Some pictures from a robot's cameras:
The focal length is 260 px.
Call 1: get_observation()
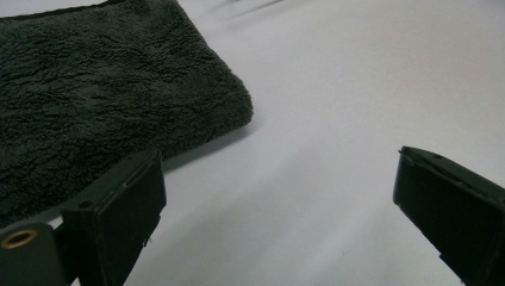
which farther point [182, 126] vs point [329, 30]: point [329, 30]
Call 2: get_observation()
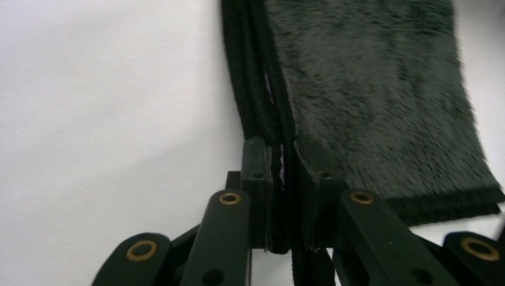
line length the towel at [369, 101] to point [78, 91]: 15.2 cm
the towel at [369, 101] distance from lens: 15.0 cm
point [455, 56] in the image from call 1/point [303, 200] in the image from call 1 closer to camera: point [303, 200] in the image from call 1
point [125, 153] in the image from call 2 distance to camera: 11.7 cm
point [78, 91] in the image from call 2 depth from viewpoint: 11.9 cm
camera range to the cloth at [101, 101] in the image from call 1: 13.8 cm
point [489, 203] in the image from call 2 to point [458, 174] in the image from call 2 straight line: 2.0 cm
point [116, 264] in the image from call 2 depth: 5.0 cm
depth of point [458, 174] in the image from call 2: 14.7 cm
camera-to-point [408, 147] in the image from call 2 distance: 14.5 cm
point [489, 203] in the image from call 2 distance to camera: 14.2 cm
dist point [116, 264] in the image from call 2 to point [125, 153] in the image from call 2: 7.6 cm
